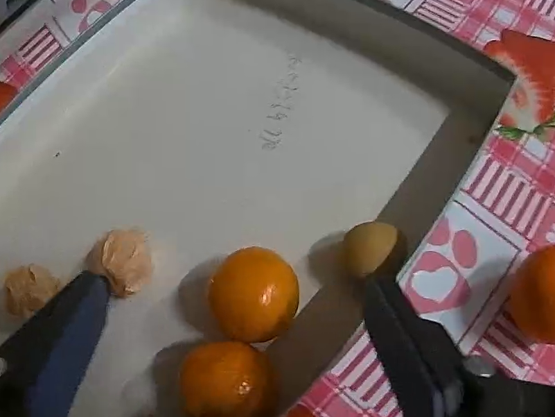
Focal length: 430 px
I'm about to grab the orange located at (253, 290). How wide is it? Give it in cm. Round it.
3 centimeters

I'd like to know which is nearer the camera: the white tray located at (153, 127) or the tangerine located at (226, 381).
the tangerine

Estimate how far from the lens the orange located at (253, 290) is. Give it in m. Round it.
0.14 meters

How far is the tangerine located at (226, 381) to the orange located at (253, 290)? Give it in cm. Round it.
3 centimeters

